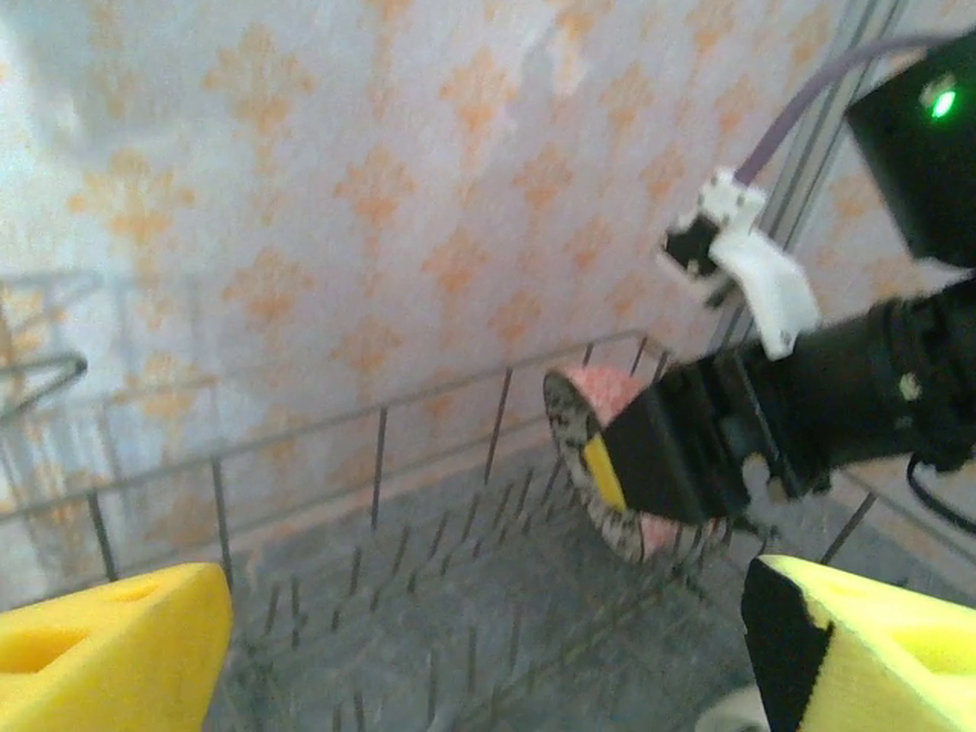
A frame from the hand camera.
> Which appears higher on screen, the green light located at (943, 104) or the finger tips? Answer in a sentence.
In the picture, the green light located at (943, 104) appears higher than the finger tips.
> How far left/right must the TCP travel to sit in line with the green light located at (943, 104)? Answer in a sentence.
I need to move sideways to line up with the green light located at (943, 104), and the move is 13.4 centimeters to the right.
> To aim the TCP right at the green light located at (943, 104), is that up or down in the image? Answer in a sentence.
To point right at the green light located at (943, 104), the image-frame shift for the gripper is up.
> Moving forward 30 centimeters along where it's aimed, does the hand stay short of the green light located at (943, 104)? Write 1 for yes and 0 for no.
0
